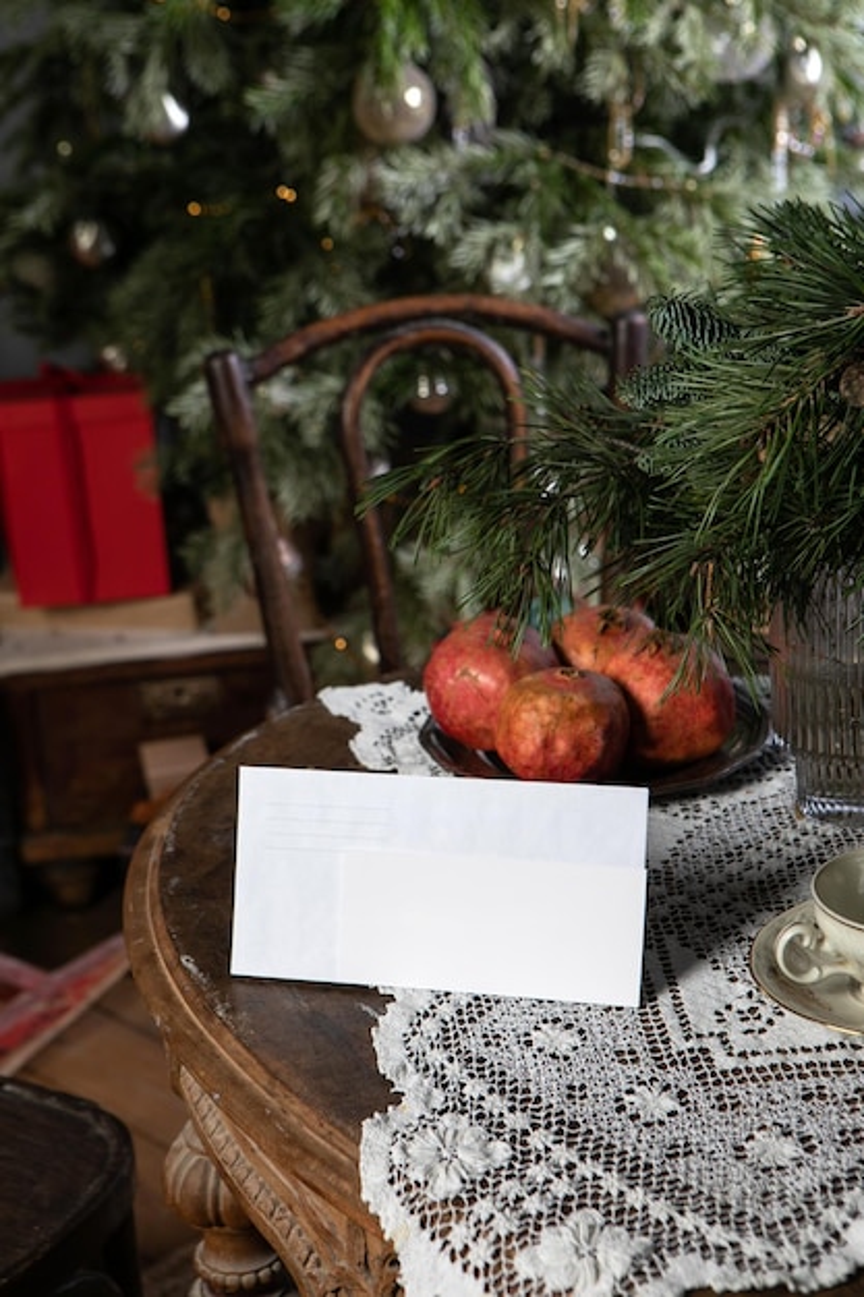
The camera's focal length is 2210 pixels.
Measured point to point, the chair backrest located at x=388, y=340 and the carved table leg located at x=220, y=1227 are 0.75 m apart.
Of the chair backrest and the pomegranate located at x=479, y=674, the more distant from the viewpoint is the chair backrest.
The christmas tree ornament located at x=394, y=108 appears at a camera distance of 2.01 m.
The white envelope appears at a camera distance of 1.21 m.
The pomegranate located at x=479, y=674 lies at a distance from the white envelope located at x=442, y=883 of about 0.19 m.
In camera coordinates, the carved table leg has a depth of 1.49 m.
